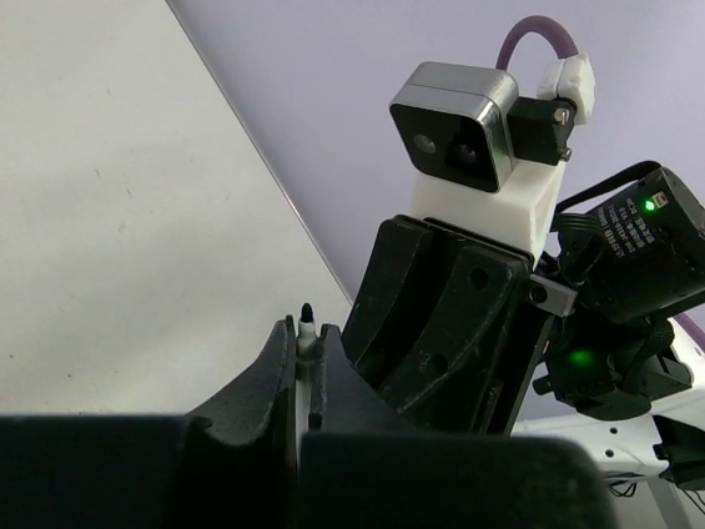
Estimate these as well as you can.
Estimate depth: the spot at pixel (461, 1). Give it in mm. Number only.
641
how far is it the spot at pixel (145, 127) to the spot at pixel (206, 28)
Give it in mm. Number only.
302
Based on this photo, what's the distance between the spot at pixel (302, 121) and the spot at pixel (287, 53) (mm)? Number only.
103
